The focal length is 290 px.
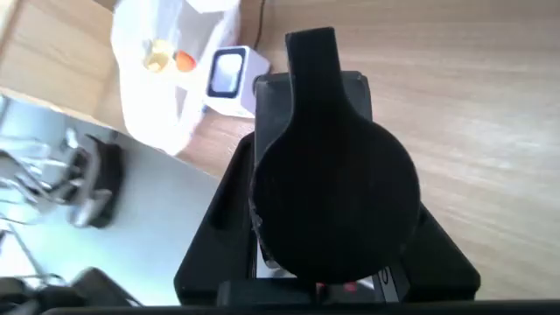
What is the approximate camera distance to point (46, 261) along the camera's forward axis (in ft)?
7.363

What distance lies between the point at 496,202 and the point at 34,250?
320.1 cm

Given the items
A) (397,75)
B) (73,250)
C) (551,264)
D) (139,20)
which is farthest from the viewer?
(73,250)

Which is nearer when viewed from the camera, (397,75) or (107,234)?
(397,75)

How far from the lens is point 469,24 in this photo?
0.380m

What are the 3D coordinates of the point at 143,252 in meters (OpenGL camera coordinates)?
(-0.798, -0.567, -1.688)

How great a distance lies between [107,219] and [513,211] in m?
2.154

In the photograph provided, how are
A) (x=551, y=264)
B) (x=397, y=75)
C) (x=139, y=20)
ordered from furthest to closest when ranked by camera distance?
(x=139, y=20) > (x=397, y=75) > (x=551, y=264)

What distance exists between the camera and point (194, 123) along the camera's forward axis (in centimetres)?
58.5

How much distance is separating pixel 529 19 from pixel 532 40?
0.030 meters

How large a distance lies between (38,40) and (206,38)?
519mm

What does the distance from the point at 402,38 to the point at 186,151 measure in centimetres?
45.7

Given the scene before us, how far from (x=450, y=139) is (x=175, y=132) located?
18.59 inches

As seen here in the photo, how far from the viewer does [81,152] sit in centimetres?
193.4

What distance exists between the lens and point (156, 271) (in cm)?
158.9

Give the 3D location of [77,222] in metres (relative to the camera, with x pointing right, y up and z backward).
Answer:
(-1.249, -0.409, -1.762)

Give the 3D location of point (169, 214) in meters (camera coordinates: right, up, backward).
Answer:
(-0.640, -0.339, -1.671)

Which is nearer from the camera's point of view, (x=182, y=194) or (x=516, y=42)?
(x=516, y=42)

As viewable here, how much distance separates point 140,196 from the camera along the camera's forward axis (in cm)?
185.6

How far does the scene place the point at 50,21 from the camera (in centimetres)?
77.8

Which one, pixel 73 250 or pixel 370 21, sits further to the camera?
pixel 73 250

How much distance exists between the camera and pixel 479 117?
343 millimetres

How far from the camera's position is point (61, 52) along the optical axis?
814 mm
